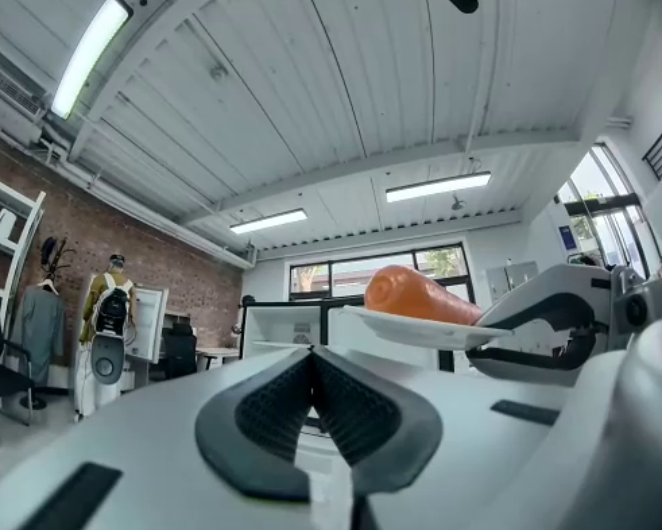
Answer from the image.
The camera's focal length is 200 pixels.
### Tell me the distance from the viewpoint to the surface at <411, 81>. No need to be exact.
The camera is 121 cm from the surface at <411, 81>.

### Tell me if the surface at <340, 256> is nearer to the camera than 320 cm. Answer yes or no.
no

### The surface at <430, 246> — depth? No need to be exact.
Somewhere near 355 cm.

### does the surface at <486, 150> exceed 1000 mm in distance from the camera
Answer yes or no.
yes

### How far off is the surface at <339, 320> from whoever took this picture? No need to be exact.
67 cm.

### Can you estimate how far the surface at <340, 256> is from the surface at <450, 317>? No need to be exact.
About 391 cm.

